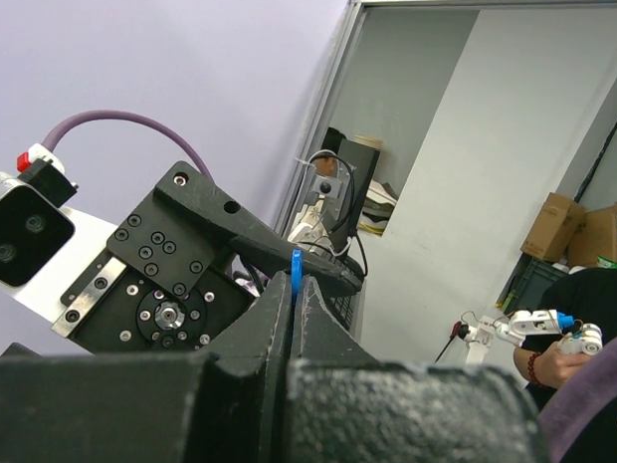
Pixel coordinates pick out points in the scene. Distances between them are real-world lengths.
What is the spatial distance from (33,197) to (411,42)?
3.275 metres

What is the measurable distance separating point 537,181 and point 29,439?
2.416 meters

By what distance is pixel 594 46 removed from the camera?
1.977m

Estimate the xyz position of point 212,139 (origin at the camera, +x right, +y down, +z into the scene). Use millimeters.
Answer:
(-167, -159, 683)

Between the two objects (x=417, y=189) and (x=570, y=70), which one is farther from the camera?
(x=417, y=189)

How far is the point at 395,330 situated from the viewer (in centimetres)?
260.2

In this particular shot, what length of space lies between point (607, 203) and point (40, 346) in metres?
2.408

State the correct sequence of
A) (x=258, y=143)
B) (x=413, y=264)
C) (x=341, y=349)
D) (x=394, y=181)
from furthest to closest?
(x=394, y=181)
(x=413, y=264)
(x=258, y=143)
(x=341, y=349)

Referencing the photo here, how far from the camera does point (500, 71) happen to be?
7.596ft

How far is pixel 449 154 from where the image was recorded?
2477 mm

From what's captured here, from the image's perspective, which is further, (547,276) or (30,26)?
(547,276)

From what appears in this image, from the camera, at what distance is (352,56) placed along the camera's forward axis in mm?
748

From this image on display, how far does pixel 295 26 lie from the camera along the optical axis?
68.5 centimetres

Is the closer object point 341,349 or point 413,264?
point 341,349

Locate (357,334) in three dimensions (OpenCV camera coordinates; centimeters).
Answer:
(10.1, 21.0, 79.7)

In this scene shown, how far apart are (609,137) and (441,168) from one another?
873 millimetres

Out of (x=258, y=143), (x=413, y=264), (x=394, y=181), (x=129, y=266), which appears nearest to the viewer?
(x=129, y=266)

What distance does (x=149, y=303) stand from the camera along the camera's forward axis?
0.706 ft

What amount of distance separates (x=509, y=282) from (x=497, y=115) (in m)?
0.976

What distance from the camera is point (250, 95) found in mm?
688

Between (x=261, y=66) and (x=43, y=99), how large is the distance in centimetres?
33.4

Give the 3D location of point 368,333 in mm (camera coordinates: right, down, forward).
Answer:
(426, 717, 2756)

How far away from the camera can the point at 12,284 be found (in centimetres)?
19.3
